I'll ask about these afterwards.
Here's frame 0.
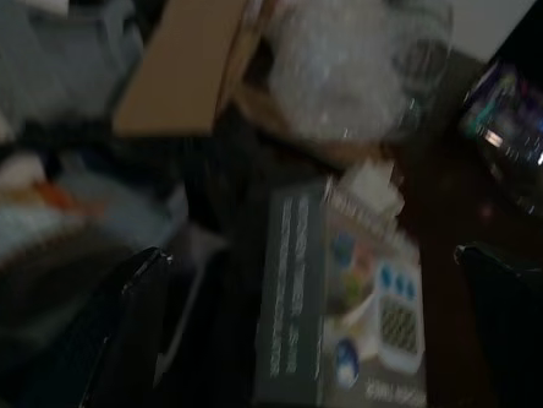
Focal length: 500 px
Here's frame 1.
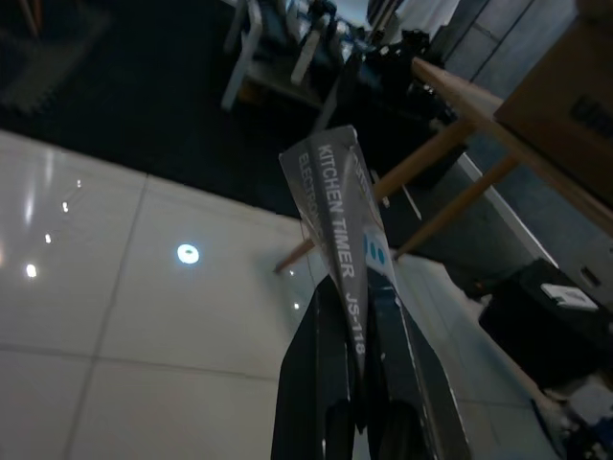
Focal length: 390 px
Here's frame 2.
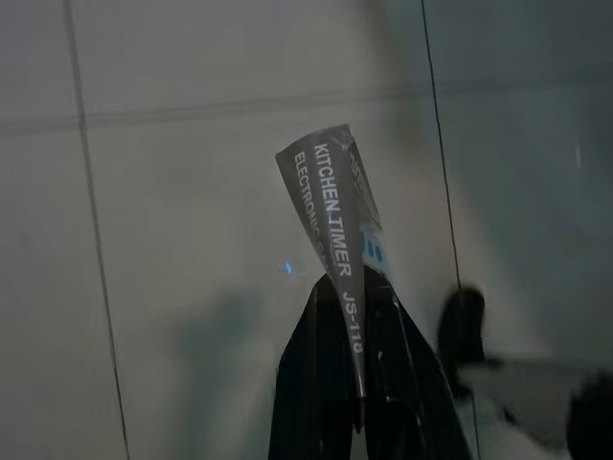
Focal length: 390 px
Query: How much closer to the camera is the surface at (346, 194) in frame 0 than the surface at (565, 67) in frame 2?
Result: 71.8cm.
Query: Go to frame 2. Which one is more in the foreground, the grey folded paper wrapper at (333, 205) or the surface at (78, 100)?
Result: The grey folded paper wrapper at (333, 205).
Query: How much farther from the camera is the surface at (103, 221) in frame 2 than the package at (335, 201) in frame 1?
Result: 52.4cm.
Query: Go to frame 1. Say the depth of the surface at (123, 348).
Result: 87.7cm.
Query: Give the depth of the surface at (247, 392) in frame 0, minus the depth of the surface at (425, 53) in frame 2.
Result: -58.5cm.
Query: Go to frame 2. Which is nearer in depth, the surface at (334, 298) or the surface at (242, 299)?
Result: The surface at (334, 298).
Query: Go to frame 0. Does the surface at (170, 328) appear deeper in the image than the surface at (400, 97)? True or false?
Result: False.
